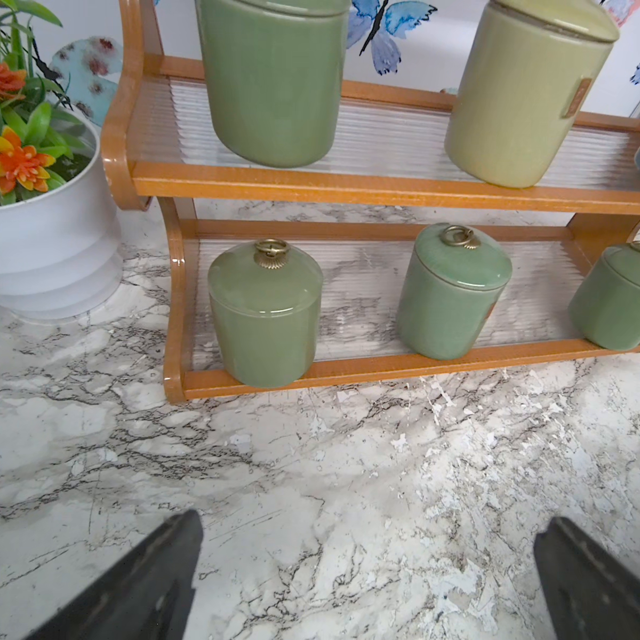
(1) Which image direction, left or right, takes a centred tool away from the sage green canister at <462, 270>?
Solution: left
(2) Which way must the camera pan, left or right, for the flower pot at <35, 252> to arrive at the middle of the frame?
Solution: left
